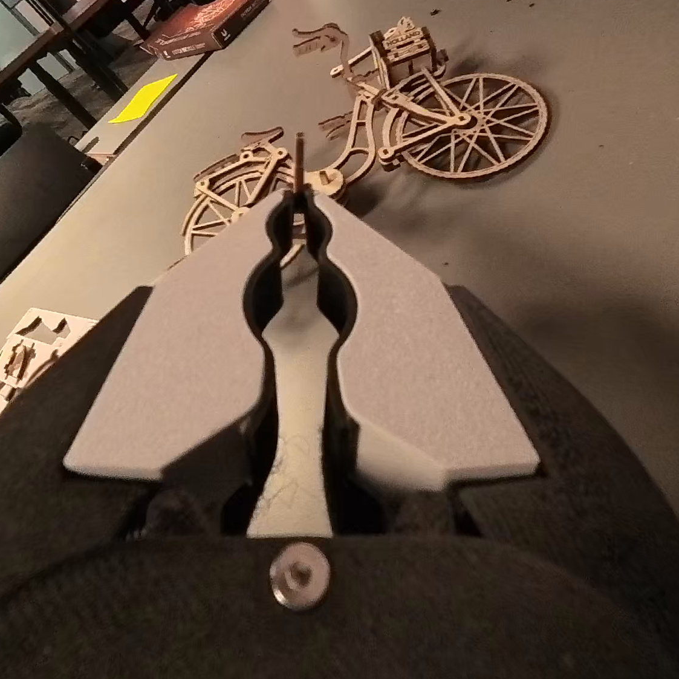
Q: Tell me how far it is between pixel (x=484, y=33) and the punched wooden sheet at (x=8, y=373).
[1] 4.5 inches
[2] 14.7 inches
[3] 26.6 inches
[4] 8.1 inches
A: 2
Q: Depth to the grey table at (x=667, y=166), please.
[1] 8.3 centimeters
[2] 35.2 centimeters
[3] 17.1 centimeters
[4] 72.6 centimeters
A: 3
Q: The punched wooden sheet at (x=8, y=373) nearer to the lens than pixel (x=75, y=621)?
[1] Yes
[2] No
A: 2
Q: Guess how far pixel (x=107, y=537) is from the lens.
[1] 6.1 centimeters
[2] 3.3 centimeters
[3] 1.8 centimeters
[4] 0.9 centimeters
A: 1
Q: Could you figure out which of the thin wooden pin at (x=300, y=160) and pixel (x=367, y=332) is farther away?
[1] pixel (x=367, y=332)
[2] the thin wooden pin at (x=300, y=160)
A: 2
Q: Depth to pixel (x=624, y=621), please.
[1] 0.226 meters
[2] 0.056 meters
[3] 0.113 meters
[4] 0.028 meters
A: 2
